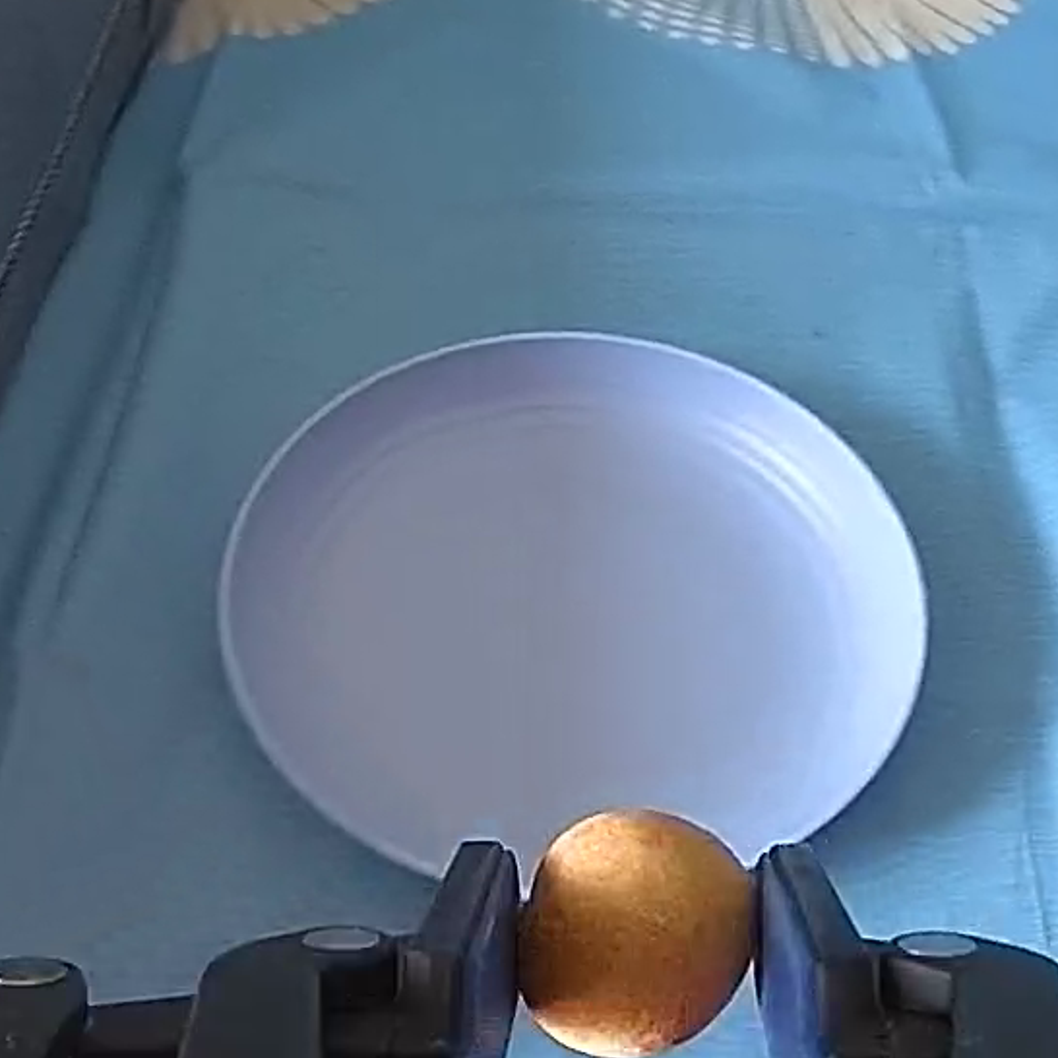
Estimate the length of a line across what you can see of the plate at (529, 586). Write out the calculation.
Physical size ≈ 20.0 cm
Edges: (219, 615), (921, 584)
Apparent size = sqrt((921 - 219)^2 + (615 - 584)^2) = 703 px
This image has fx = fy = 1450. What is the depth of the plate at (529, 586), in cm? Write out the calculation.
Depth = focal length * physical size / apparent size = 1450 * 20.0 / 703 = 41.3 cm
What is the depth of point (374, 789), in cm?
37.5
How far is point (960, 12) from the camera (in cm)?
65.2
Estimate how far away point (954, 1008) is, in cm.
9.6
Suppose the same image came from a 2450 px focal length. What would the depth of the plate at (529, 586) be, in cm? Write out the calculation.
Depth = focal length * physical size / apparent size = 2450 * 20.0 / 703 = 69.7 cm
